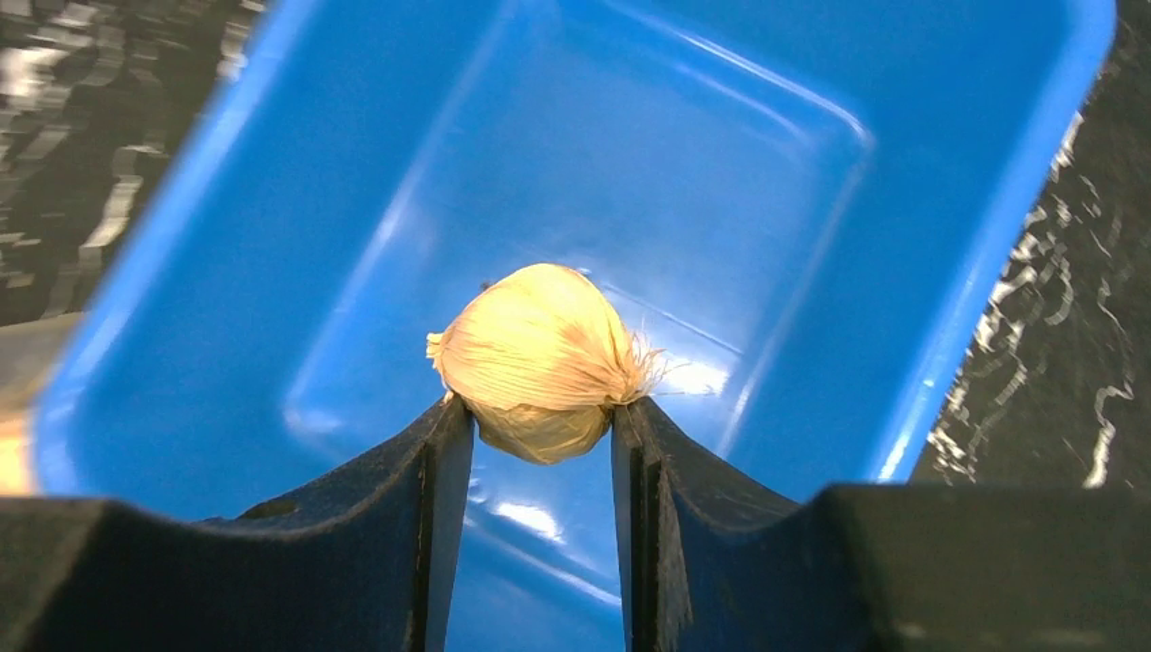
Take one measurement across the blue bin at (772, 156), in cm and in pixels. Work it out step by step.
True span: about 34.5 cm
Opposite edges: (121, 259), (1006, 259)
Span in pixels = 1006 - 121 = 885 px
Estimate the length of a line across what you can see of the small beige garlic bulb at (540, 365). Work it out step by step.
True span: about 4.3 cm
Opposite edges: (477, 298), (604, 432)
Span in pixels = sqrt((604 - 477)^2 + (432 - 298)^2) = 185 px
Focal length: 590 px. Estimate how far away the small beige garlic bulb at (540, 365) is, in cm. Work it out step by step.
Distance from the camera = focal length * true span / span in pixels = 590 * 4.3 / 185 = 13.7 cm
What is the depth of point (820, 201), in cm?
35.1
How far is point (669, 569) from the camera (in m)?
0.070
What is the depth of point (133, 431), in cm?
24.5
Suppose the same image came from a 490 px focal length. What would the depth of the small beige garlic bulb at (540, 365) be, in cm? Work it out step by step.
Distance from the camera = focal length * true span / span in pixels = 490 * 4.3 / 185 = 11.4 cm
